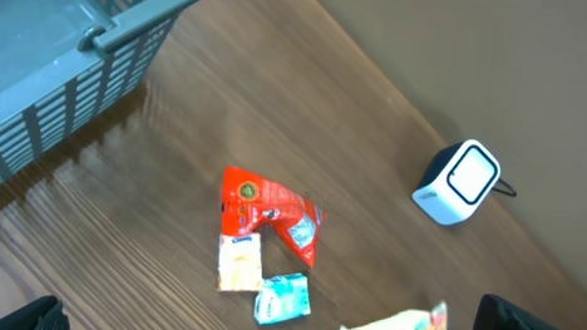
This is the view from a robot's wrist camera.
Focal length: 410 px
### Tell me the distance between the camera and the spot at column 166, row 230.
507 mm

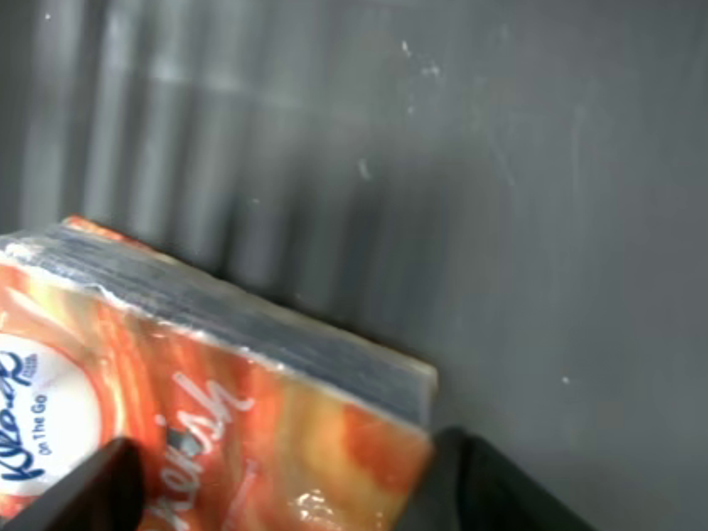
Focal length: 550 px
### Tell me the distance between the camera and the spot at column 107, row 423.
83 mm

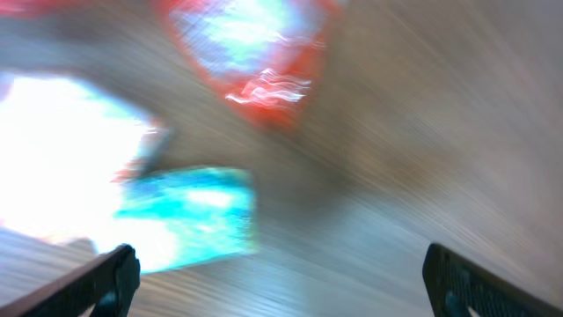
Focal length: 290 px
### Tell me the distance between the camera and the spot at column 542, row 172.
285 mm

